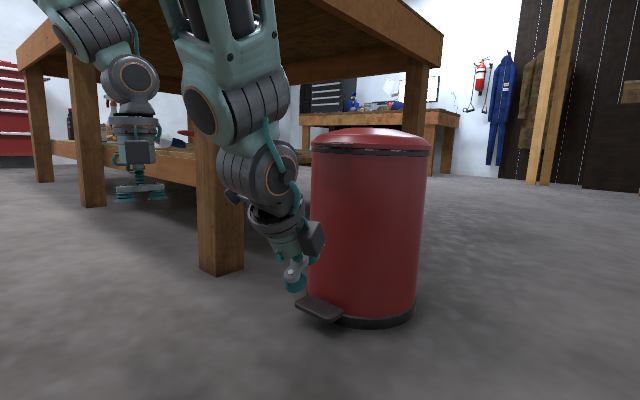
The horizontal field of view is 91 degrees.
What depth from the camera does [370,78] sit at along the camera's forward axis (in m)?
5.038

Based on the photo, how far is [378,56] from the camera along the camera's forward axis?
1.807 m

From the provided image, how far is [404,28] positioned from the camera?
1.294 m

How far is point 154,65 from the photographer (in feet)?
8.171

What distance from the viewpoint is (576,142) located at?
11.437ft

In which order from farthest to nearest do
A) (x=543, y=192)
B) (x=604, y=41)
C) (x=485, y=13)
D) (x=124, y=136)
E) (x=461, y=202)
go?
(x=485, y=13) > (x=604, y=41) > (x=543, y=192) > (x=461, y=202) > (x=124, y=136)

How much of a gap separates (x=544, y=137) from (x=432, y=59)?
111.54 inches

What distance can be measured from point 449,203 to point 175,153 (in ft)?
5.448

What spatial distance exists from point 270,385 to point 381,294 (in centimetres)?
25.3

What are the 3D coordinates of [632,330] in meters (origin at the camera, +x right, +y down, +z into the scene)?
(0.642, 0.268, 0.649)

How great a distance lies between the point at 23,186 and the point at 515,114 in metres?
4.756

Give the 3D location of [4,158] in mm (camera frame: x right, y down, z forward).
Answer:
(-3283, -432, 3288)

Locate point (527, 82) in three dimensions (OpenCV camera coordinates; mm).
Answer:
(2362, -1337, 3596)

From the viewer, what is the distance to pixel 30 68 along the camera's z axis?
6.994 ft

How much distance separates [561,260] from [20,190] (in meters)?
2.804

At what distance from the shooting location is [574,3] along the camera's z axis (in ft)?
9.838

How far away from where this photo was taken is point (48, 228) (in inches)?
46.93

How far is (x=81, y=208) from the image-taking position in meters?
1.532

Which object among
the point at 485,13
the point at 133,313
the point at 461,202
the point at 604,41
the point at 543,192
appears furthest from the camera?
the point at 485,13

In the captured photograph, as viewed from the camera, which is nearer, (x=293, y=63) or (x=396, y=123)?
(x=293, y=63)

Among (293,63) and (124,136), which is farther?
(293,63)

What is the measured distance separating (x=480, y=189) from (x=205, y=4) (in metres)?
3.023

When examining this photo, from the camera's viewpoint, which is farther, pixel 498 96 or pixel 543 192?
pixel 498 96
